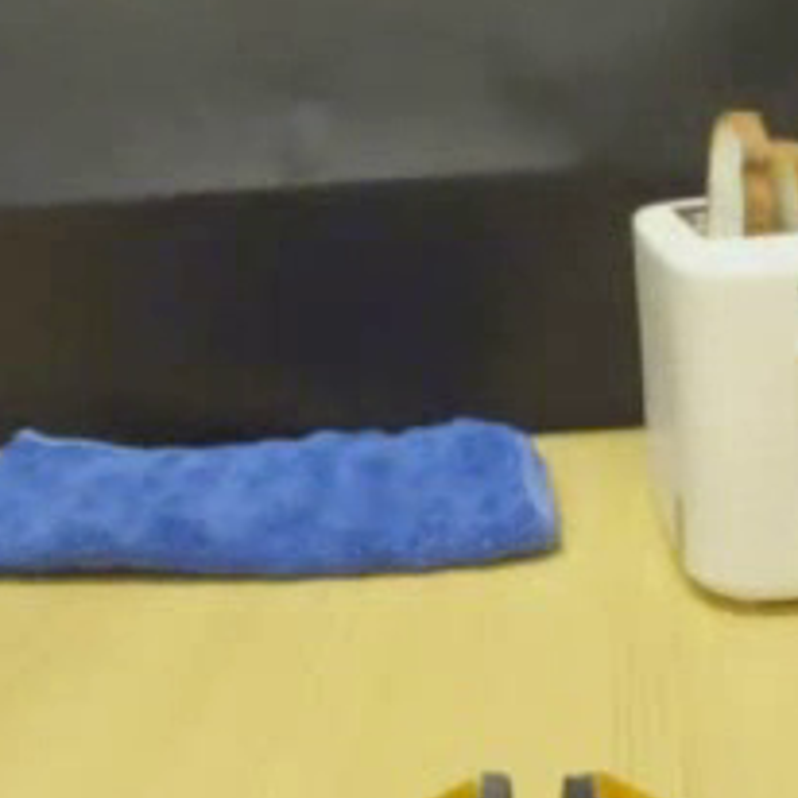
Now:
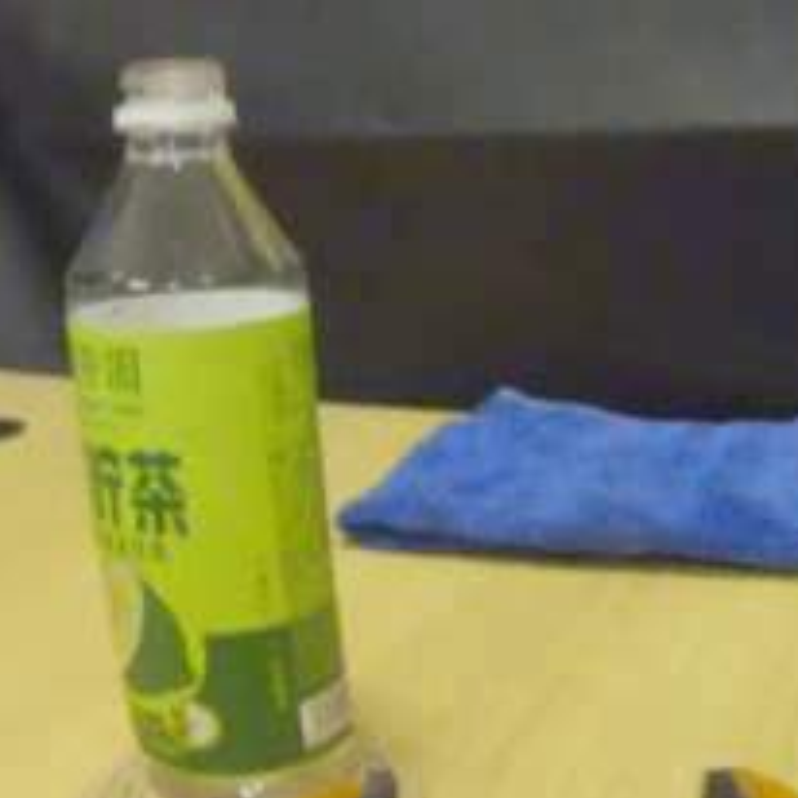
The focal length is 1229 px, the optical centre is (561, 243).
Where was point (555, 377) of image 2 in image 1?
[72, 417]
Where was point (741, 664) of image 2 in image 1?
[164, 661]
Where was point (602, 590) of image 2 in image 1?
[71, 603]
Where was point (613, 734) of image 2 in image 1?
[48, 728]
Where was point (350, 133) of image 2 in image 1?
out of view
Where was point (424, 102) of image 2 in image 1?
out of view
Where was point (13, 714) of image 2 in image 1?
out of view
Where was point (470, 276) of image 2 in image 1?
out of view
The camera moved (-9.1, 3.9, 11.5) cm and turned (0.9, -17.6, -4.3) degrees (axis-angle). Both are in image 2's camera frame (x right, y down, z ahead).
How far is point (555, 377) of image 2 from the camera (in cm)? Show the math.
Same point in image 1: (72, 417)
Lens distortion: too large to triangulate
Estimated depth ≈ 71.7 cm
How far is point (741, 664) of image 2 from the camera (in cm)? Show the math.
Same point in image 1: (164, 661)
Lens distortion: too large to triangulate
Estimated depth ≈ 37.6 cm
